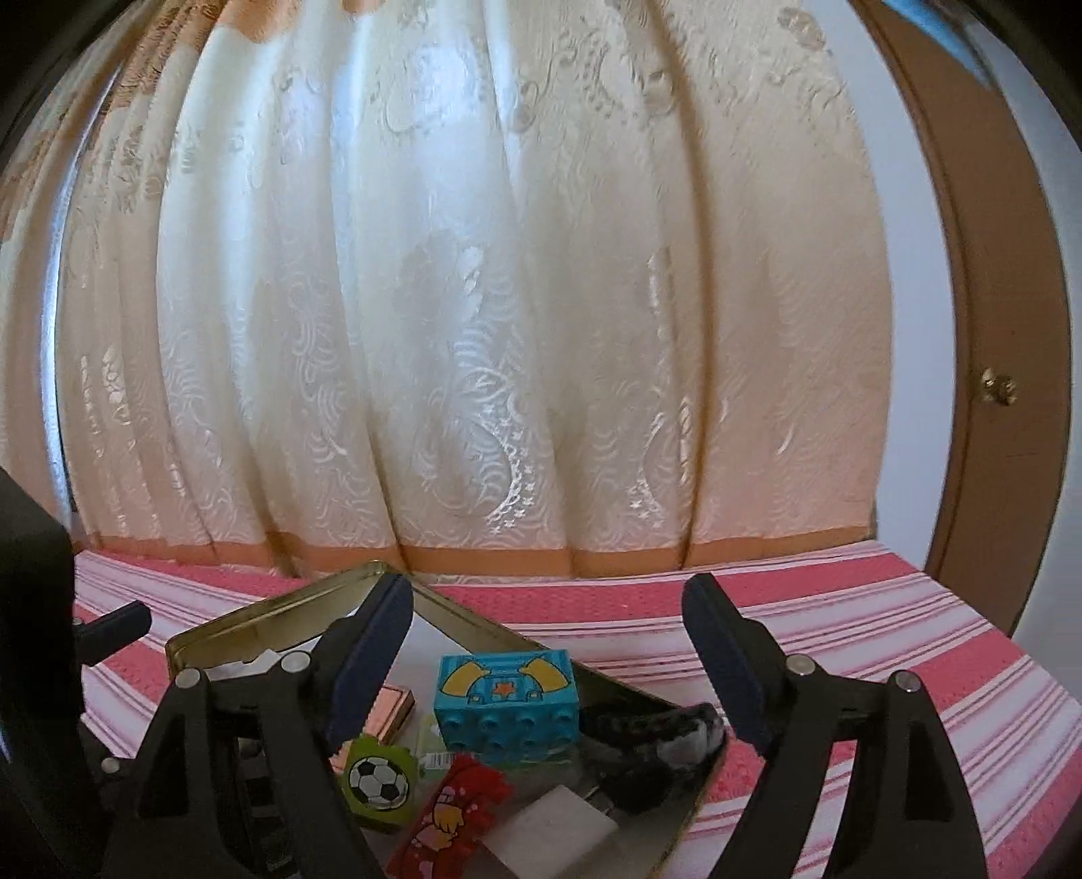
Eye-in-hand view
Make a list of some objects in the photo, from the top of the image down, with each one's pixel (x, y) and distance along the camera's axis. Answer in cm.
1. orange box: [393, 705], 19.5 cm
2. blue toy block: [498, 708], 15.5 cm
3. black plastic object: [637, 761], 14.1 cm
4. green soccer ball block: [379, 781], 12.7 cm

